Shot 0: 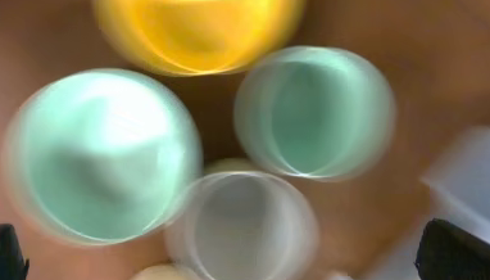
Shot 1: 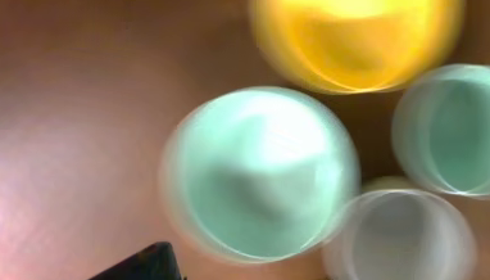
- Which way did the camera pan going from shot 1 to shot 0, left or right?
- Right.
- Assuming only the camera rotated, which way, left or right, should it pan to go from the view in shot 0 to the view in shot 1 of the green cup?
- Left.
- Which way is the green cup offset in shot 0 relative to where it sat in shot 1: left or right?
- Left.
